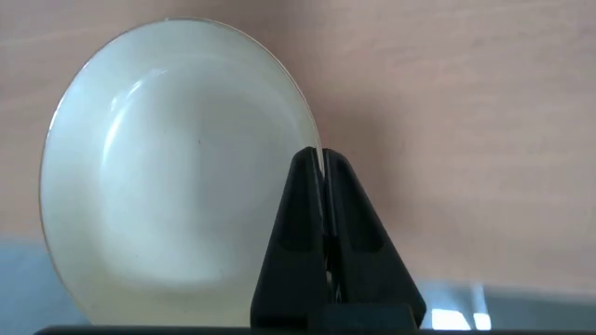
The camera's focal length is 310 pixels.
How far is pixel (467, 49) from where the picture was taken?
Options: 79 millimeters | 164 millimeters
164 millimeters
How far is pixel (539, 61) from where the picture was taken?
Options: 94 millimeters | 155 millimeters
155 millimeters
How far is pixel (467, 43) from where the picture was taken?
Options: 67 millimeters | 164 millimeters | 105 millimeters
164 millimeters
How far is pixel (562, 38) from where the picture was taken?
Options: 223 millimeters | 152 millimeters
152 millimeters
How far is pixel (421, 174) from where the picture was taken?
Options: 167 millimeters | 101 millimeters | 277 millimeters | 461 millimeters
167 millimeters
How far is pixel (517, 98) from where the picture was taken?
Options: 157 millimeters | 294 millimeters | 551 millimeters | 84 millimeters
157 millimeters
